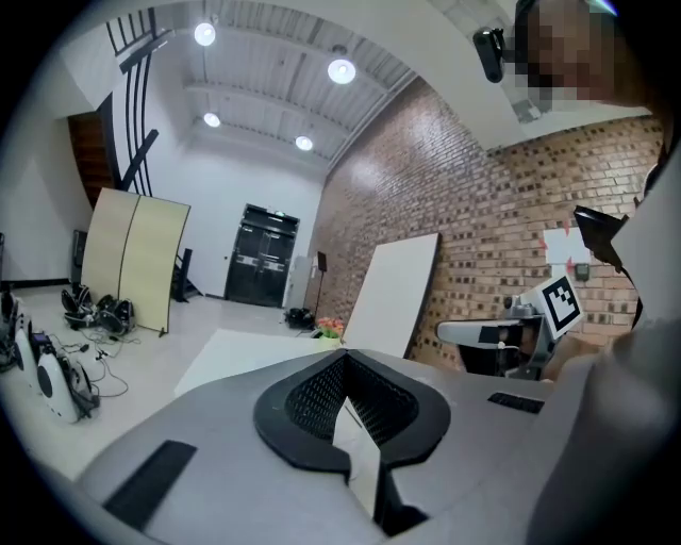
Distance, the surface at <374, 219> to the surface at <417, 235>? Roughly is fine. Tell me briefly.
=> Roughly 0.9 meters.
In this picture, how far from the camera is the surface at <222, 232>? Roughly is fine. Tell me briefly.
=> 4.4 meters.
Depth reading at the surface at <354, 318>? Roughly is fine. Tell me briefly.
=> Depth: 1.8 meters.
Is the surface at <254, 152> more in the foreground than the surface at <250, 320>?
=> No.
What's the range from the camera to the surface at <245, 221>? Roughly is fine. Tell me briefly.
=> I'd say 4.7 meters.
Are the camera and the surface at <374, 219> separated by more than 4 meters?
=> No.
Can you measure the surface at <222, 232> to the surface at <254, 152>? Roughly is fine. Tell me briefly.
=> The distance is about 3.1 meters.
